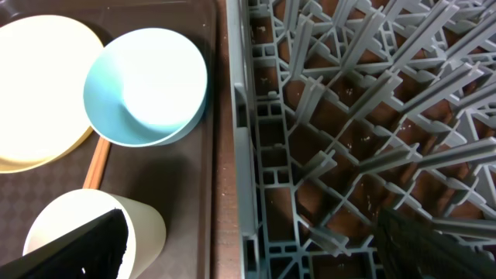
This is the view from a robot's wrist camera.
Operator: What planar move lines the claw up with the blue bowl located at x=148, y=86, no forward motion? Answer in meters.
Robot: I'd say 0.110 m left and 0.008 m up.
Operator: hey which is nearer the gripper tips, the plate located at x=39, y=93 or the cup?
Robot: My pick is the cup.
